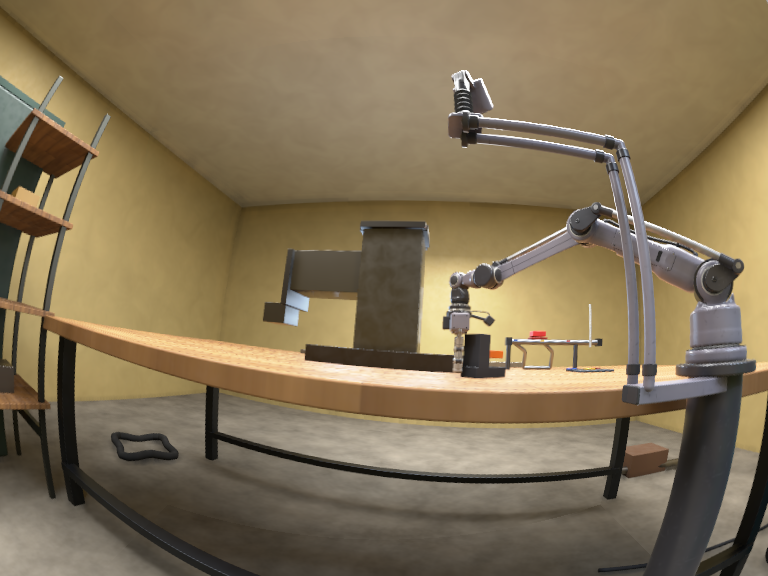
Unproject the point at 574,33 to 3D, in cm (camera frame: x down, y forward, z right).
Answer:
(-174.5, 142.4, 130.6)

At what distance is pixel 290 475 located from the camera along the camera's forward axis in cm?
183.1

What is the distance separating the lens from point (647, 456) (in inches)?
61.10

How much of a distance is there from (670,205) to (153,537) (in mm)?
5117

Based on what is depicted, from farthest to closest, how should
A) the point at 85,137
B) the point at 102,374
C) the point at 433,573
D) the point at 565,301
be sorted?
the point at 565,301 → the point at 102,374 → the point at 85,137 → the point at 433,573

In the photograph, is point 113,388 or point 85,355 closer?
point 85,355

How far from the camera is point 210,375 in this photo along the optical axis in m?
0.607

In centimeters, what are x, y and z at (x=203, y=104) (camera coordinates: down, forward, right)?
(-178.1, 241.1, -175.2)

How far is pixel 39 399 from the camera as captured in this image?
725 mm

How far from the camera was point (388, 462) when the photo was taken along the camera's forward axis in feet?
7.587

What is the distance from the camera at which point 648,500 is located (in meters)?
1.159

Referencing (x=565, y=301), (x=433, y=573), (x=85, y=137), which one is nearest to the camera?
(x=433, y=573)

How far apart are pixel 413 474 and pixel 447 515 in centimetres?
31.5

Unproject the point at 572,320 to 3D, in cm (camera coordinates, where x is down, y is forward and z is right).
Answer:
(42.5, 368.3, 246.7)

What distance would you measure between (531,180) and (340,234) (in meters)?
2.658

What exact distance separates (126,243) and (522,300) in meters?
4.765

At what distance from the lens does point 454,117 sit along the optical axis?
0.471 metres

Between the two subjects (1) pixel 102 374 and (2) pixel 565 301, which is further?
(2) pixel 565 301

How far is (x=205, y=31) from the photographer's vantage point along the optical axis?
1.580 m

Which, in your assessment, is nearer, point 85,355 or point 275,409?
point 85,355

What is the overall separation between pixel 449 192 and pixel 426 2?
8.905 feet

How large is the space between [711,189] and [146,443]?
18.382 feet

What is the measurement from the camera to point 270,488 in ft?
5.174
